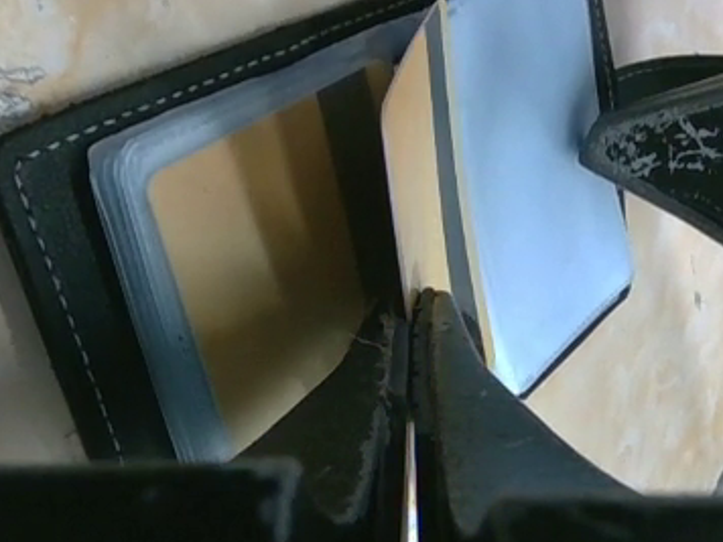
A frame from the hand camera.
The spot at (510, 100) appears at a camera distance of 18.2 cm.
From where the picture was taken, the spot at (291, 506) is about 3.5 cm away.
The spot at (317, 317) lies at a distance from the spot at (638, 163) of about 9.0 cm.
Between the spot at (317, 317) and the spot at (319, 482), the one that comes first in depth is the spot at (319, 482).
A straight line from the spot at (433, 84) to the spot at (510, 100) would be 3.1 cm long.
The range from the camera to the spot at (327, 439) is 8.6 cm.
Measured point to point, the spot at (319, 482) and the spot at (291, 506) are 4.1 cm apart.
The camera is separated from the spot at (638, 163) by 19.6 cm.
